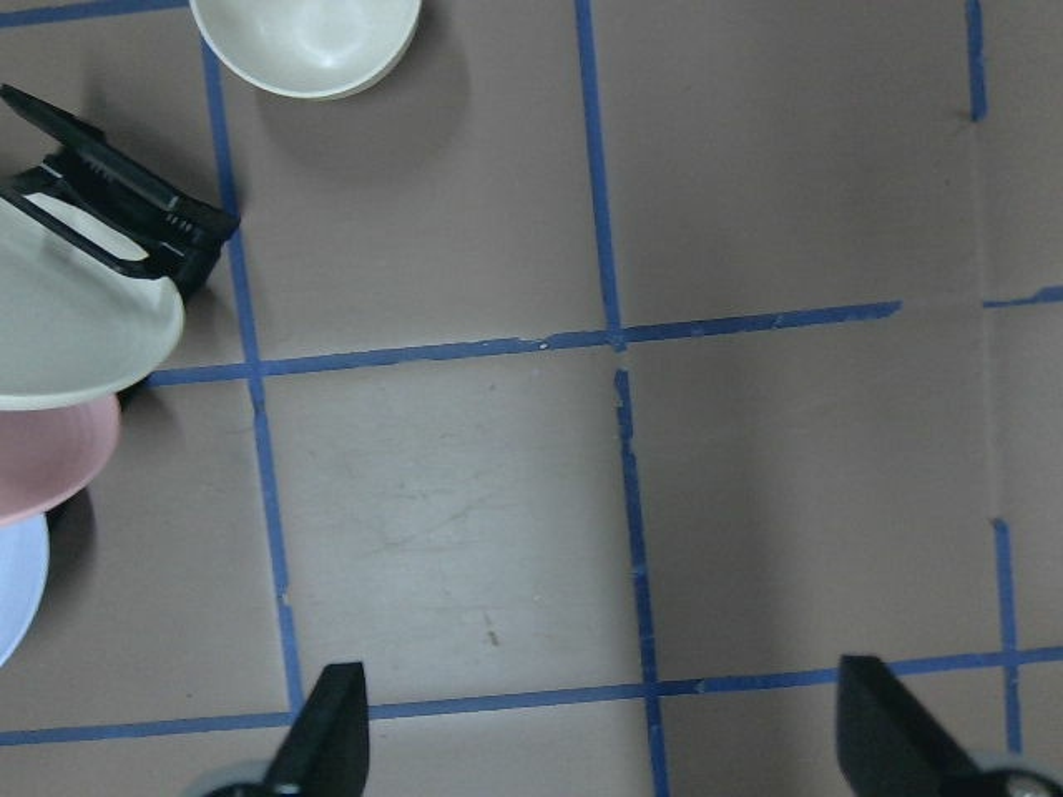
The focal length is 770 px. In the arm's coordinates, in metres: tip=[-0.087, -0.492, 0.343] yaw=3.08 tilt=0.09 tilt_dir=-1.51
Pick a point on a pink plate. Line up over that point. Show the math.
Pink plate: pixel (53, 449)
Going straight down, the gripper lands at: (565, 473)
Gap right in the picture: about -0.295 m
Gap up in the picture: about 0.029 m
Picture right, in the arm's axes = (cos(yaw), sin(yaw)) = (cos(3.08), sin(3.08)) = (-0.998, 0.062)
Picture up, in the arm's axes = (-sin(yaw), cos(yaw)) = (-0.062, -0.998)
Move = gap right * picture right + gap up * picture up = -0.295 * (-0.998, 0.062) + 0.029 * (-0.062, -0.998) = (0.293, -0.047) m
New position = tip + move = (-0.087, -0.492) + (0.293, -0.047) = (0.206, -0.539) m
Length of the move = sqrt(0.293^2 + (-0.047)^2) = 0.297 m
Lined up to begin with (within 0.02 m)? 0.297 >= 0.02, so no
